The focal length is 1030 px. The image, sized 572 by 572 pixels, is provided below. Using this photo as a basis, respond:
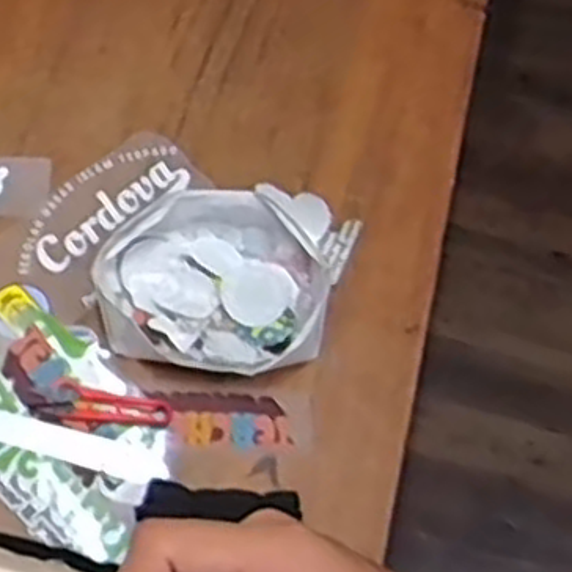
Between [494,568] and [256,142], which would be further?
[494,568]

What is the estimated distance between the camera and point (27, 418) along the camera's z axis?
851mm

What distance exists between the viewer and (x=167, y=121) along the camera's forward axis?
3.264 ft

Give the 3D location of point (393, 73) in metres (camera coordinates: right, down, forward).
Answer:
(0.108, -0.215, 1.043)

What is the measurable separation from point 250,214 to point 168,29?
0.792 ft

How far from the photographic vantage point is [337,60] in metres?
1.044

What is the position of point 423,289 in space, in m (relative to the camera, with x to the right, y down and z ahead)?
(0.124, 0.003, 0.942)

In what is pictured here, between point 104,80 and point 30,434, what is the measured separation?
0.363 m

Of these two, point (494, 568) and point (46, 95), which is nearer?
point (46, 95)

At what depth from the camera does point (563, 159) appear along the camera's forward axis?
2.023 m

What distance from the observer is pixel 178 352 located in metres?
0.868

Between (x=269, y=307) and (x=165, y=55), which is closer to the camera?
(x=269, y=307)

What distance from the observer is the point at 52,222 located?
932 mm

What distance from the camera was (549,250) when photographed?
1890 millimetres

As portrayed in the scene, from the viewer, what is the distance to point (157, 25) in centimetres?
103.2

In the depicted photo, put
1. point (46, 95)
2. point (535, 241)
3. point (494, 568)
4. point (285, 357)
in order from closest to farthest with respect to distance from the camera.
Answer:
point (285, 357), point (46, 95), point (494, 568), point (535, 241)

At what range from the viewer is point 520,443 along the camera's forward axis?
174.8cm

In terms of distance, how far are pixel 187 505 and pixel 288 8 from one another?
52.2 centimetres

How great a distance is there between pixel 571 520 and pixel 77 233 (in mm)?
1104

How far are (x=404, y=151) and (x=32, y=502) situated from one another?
18.73 inches

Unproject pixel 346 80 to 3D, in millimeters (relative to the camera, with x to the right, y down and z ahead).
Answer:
(60, -206, 1034)

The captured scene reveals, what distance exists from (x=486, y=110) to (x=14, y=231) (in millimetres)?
1341

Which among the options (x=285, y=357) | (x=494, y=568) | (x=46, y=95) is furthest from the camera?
(x=494, y=568)
